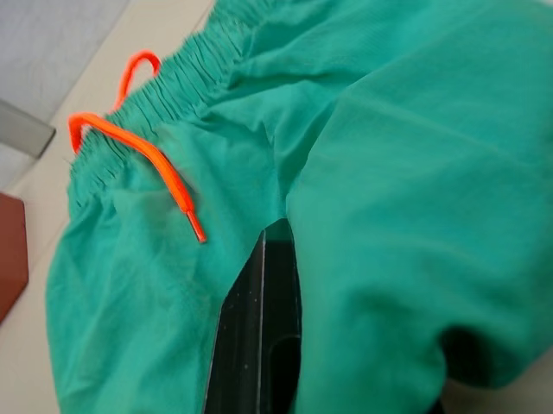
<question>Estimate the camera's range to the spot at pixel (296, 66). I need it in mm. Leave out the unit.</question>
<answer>108</answer>
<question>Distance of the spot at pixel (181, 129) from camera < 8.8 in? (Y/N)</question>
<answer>Y</answer>
